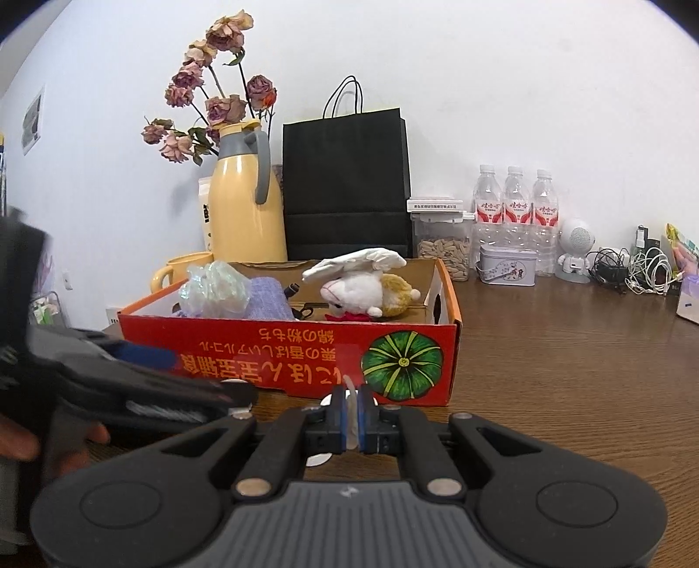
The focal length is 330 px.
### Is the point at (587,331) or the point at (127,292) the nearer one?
point at (587,331)

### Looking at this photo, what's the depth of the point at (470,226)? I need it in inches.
21.0

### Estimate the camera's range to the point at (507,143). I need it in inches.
22.2

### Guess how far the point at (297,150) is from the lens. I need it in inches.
23.4

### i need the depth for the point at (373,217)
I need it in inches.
23.4

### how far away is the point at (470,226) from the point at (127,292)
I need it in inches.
46.5

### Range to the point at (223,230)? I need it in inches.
20.7

